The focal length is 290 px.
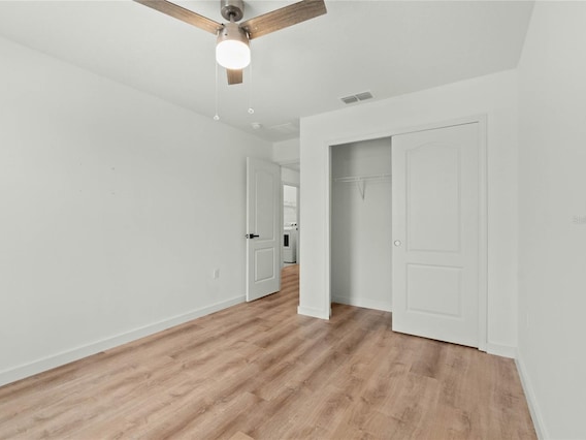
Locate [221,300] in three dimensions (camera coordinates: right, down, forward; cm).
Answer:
(-101, 112, 404)

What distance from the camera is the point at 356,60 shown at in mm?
2543

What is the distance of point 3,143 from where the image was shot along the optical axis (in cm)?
212

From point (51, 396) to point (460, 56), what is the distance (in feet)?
13.4

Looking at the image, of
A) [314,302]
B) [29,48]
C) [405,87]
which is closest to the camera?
[29,48]

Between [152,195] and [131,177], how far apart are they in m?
0.29

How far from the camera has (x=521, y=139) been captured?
8.08 ft

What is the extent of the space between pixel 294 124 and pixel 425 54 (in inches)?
79.1

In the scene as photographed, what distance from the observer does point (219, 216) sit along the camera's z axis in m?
4.06

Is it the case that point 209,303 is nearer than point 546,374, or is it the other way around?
point 546,374

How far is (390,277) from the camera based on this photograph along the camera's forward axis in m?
4.00

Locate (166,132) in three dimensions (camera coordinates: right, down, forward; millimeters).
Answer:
(-1484, -1019, 3348)

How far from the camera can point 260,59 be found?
2.51 metres

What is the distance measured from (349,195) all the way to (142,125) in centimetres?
283

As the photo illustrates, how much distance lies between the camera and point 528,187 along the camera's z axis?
2173mm

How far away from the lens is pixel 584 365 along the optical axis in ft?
3.72

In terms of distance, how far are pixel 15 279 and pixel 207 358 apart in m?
1.65

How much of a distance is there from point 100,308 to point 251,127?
2.99 meters

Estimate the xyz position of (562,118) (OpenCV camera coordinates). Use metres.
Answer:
(1.24, -0.47, 1.40)

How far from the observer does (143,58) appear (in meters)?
2.45

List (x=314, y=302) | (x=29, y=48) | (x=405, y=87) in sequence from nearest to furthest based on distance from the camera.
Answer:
(x=29, y=48) → (x=405, y=87) → (x=314, y=302)

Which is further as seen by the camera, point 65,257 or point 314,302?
point 314,302

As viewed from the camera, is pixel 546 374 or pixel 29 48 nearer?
pixel 546 374
